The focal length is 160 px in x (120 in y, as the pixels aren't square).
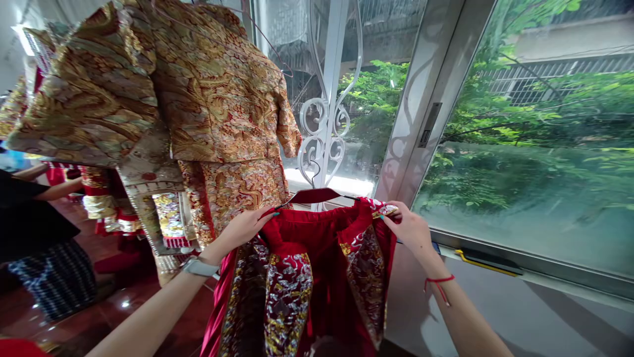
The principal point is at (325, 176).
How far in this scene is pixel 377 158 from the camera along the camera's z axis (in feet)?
2.15

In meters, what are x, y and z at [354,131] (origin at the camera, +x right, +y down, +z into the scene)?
(0.696, -1.445, 3.854)

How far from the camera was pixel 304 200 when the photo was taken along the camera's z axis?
364 mm

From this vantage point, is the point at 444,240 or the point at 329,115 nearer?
the point at 329,115

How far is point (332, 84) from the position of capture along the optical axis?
33.5 cm

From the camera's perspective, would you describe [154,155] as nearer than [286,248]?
No

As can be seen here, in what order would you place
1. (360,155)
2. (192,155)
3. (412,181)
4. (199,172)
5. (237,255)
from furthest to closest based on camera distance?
(360,155) → (412,181) → (199,172) → (192,155) → (237,255)

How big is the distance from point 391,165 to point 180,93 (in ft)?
2.20

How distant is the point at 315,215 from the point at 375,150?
0.43 meters

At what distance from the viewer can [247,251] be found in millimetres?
367

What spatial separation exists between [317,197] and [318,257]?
0.816ft

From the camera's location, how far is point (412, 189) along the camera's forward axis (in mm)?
633

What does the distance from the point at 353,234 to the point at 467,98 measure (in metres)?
2.61

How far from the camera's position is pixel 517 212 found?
1.742 feet

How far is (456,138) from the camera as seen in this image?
8.623 feet

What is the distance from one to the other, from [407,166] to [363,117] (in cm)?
329.3

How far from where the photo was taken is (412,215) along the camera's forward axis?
1.075ft

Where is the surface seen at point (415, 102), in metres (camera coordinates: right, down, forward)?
(0.292, -0.321, 0.518)

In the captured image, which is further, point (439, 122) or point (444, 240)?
point (444, 240)

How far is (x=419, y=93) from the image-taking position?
0.50 metres

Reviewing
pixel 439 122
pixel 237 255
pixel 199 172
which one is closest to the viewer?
pixel 237 255

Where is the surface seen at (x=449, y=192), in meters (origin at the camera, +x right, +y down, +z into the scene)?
(1.596, 0.271, 2.052)

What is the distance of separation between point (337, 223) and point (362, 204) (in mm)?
99
